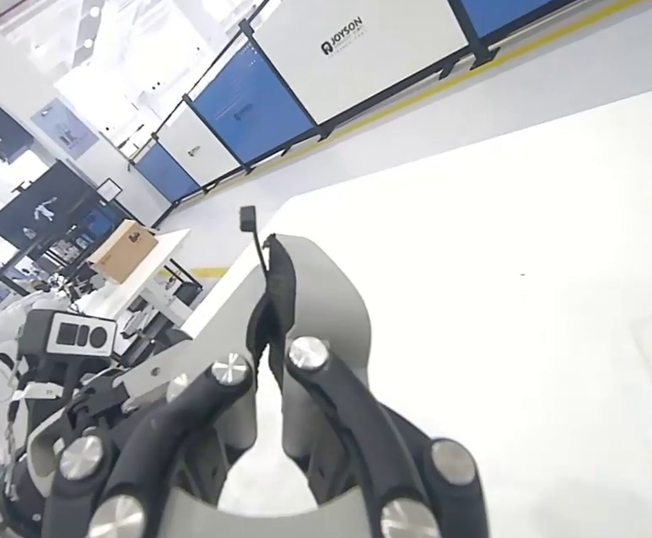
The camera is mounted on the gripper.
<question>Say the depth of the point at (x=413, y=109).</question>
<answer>Close to 221.3 cm.</answer>
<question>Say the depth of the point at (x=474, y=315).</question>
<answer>Close to 32.5 cm.</answer>
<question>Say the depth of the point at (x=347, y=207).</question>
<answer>Close to 59.0 cm.</answer>
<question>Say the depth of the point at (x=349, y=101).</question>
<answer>Close to 258.9 cm.</answer>
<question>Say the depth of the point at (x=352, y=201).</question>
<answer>Close to 59.5 cm.</answer>
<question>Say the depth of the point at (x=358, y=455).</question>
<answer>Close to 6.8 cm.</answer>
